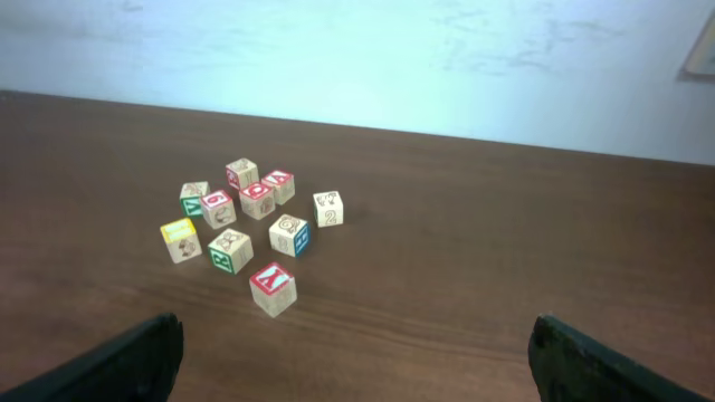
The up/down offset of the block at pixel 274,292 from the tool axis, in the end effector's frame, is 13 cm down.
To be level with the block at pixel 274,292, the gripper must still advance 18 cm.
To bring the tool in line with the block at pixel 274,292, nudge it left.
